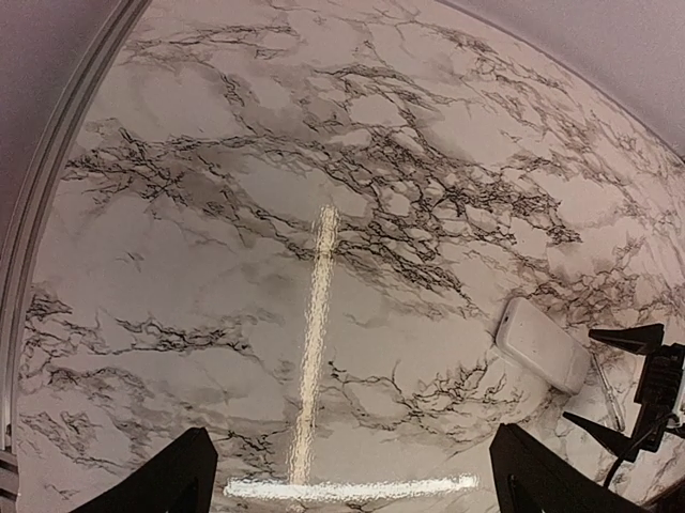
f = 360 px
Prompt: How much distance separates the camera from the spot at pixel (581, 167)?
Response: The spot at pixel (581, 167) is at a depth of 41.5 cm.

Prompt: How much distance separates the camera from the spot at pixel (303, 175)?
Response: The spot at pixel (303, 175) is at a depth of 29.1 cm.

Prompt: How much distance separates the camera from the spot at pixel (477, 488)?
Response: The spot at pixel (477, 488) is at a depth of 27.8 cm.

Prompt: How much distance separates the camera from the spot at pixel (587, 162)?
Response: The spot at pixel (587, 162) is at a depth of 42.3 cm.

Prompt: How much distance separates the camera from the spot at pixel (414, 58)?
Response: The spot at pixel (414, 58) is at a depth of 36.0 cm.

Prompt: How much distance separates the camera from the spot at pixel (389, 104)?
Response: The spot at pixel (389, 104) is at a depth of 33.3 cm.

